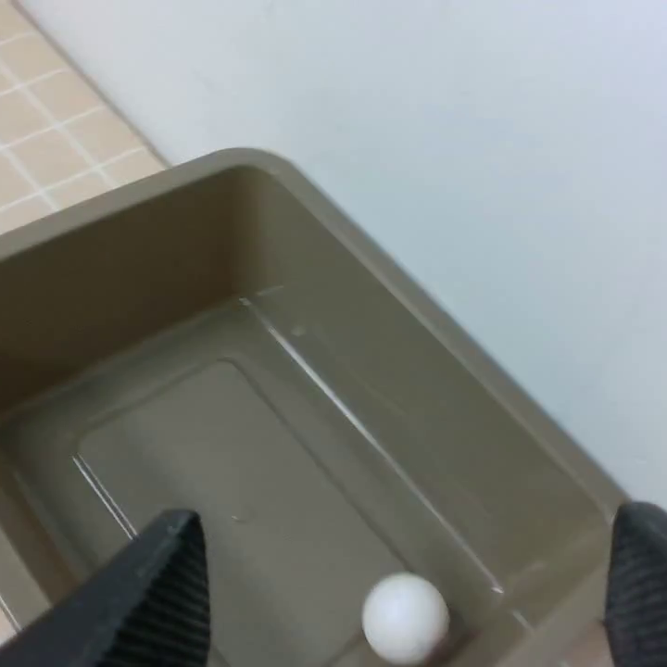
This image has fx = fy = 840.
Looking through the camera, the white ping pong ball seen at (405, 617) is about 385 mm away.
